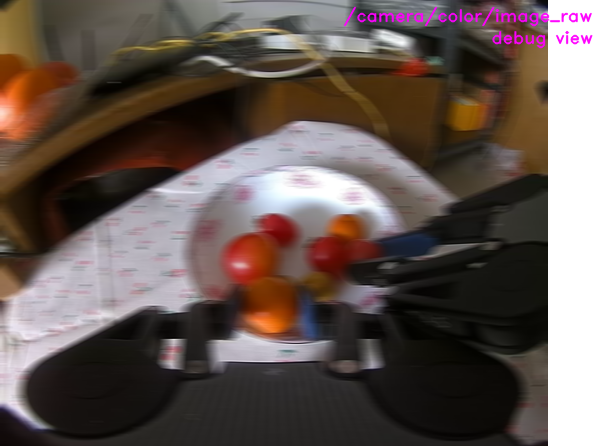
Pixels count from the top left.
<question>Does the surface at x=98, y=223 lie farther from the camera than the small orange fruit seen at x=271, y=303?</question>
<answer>yes</answer>
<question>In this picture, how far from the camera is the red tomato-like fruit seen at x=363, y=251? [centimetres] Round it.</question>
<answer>about 18 cm</answer>
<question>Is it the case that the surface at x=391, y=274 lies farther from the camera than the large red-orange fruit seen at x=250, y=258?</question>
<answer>no</answer>
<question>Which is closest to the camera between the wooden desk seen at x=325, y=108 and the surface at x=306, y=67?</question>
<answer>the surface at x=306, y=67</answer>
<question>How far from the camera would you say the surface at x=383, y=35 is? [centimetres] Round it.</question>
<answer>about 45 cm</answer>
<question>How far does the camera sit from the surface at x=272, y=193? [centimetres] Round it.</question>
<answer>about 26 cm</answer>
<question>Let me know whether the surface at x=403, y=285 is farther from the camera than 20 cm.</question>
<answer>no</answer>
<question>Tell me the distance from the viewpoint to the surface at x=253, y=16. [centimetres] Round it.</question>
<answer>about 46 cm</answer>
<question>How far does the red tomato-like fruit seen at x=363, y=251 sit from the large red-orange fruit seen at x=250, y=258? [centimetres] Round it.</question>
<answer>about 8 cm</answer>
